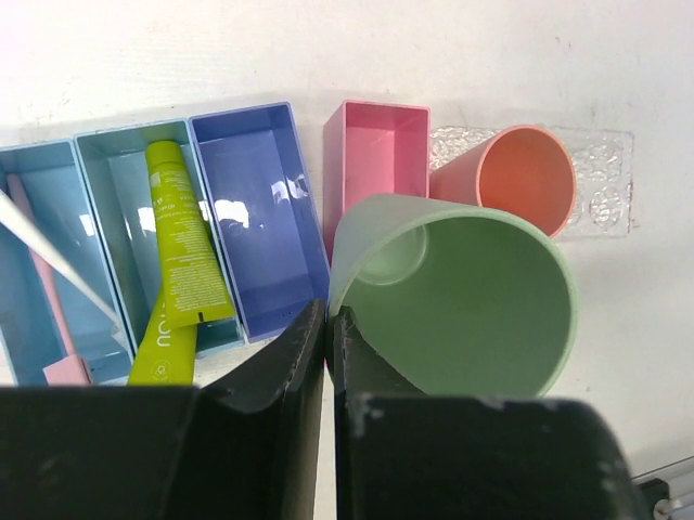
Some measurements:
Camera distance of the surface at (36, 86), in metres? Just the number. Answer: 0.330
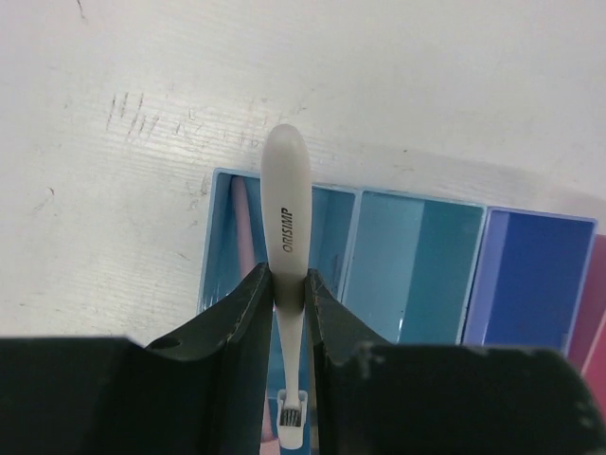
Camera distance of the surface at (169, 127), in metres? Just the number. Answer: 0.242
